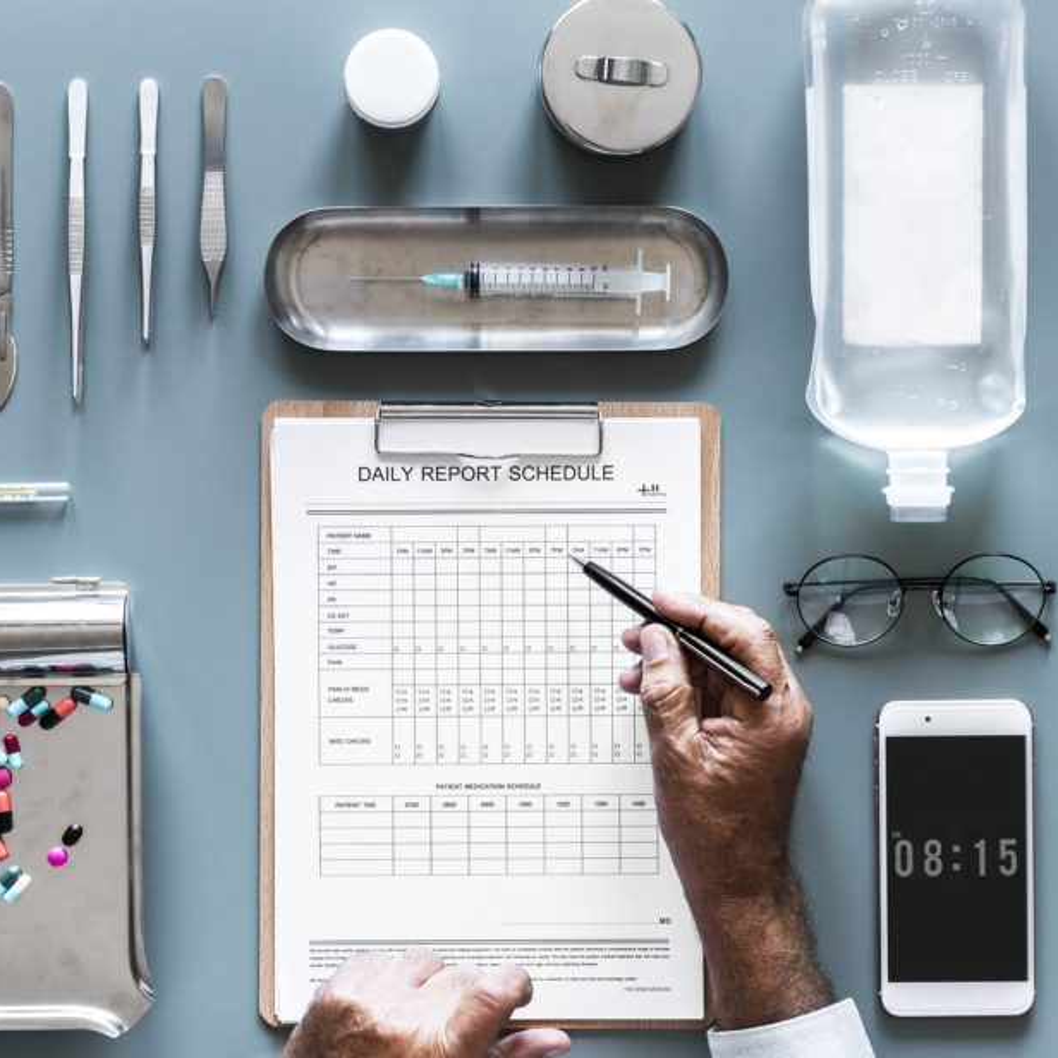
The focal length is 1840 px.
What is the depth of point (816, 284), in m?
0.874
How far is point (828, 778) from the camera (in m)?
0.894
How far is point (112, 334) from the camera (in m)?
0.890
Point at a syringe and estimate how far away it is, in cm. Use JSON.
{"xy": [547, 282], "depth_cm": 88.0}
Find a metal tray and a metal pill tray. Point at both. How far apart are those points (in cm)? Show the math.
Metal tray: pixel (490, 237), depth ≈ 88.4 cm
Metal pill tray: pixel (48, 794), depth ≈ 86.8 cm
Gap across the image ≈ 33.6 cm
Depth gap = 88.4 − 86.8 = 1.6 cm
Straight-line distance = √(gap across the image² + depth gap²) = √(33.6² + 1.6²) = 33.6 cm
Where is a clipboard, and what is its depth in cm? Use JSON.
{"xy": [462, 443], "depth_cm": 88.6}
